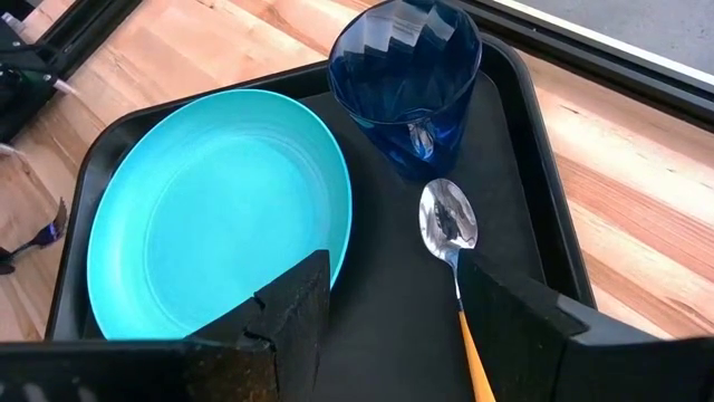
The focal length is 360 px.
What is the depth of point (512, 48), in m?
0.291
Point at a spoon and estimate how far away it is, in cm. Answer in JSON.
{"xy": [447, 218], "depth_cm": 27.9}
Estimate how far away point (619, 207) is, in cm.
25.4
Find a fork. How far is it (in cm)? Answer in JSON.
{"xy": [50, 232], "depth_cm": 39.5}
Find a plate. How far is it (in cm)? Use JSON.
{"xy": [227, 201], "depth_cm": 34.7}
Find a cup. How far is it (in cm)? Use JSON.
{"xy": [405, 55], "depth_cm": 24.2}
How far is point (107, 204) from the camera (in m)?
0.360
